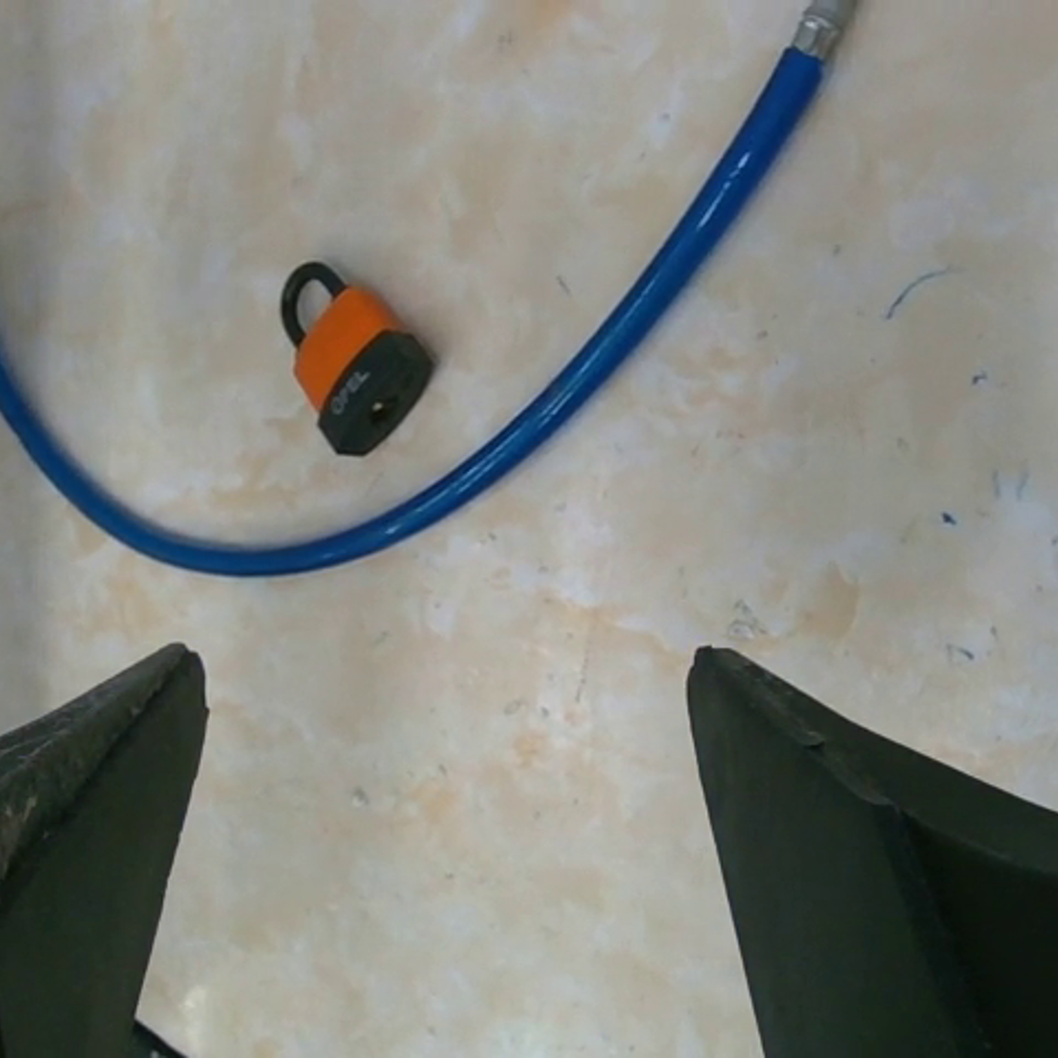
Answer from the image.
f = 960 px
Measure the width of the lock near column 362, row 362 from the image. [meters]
0.04
